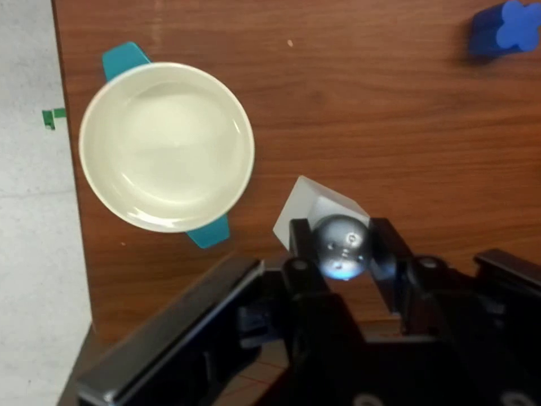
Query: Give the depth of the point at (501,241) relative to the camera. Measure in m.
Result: 0.419 meters
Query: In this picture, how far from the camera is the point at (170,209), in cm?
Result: 35.4 centimeters
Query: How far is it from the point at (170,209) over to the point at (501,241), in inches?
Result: 12.9 inches
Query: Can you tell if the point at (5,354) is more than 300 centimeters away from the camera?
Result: no
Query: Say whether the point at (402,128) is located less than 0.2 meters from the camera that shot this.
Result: no
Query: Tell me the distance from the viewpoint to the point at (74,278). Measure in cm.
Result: 114.0 centimeters
